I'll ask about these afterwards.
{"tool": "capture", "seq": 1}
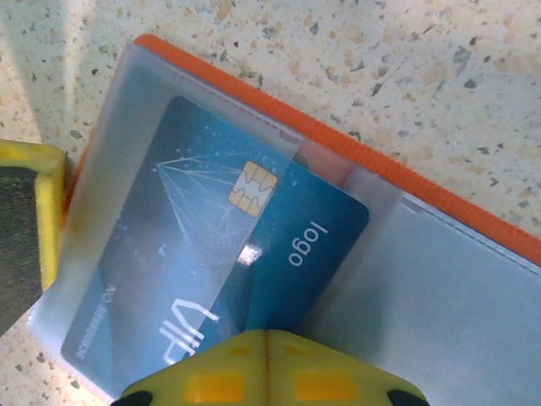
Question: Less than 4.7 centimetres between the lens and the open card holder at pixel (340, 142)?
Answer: no

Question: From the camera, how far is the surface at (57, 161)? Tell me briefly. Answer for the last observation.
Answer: About 10.0 centimetres from the camera.

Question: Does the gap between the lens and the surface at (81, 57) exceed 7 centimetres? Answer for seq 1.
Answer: yes

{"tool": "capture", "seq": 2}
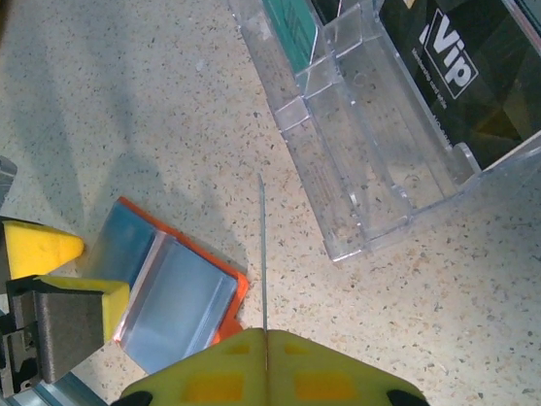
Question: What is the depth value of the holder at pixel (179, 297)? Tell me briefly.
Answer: About 27.0 centimetres.

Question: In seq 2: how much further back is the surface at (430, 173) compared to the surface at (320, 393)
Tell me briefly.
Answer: About 15.0 centimetres further away.

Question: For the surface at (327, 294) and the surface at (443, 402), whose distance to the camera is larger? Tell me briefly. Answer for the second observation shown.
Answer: The surface at (327, 294) is deeper.

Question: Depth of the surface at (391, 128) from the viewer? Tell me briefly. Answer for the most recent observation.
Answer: Maybe 23.5 centimetres.

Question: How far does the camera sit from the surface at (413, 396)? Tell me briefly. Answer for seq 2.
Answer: 6.1 centimetres from the camera.

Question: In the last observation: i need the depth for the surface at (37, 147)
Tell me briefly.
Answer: Roughly 38.7 centimetres.

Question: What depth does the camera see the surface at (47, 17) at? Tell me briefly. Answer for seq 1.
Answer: Looks like 11.6 centimetres.

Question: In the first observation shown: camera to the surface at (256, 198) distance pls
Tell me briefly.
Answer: I'd say 9.3 centimetres.

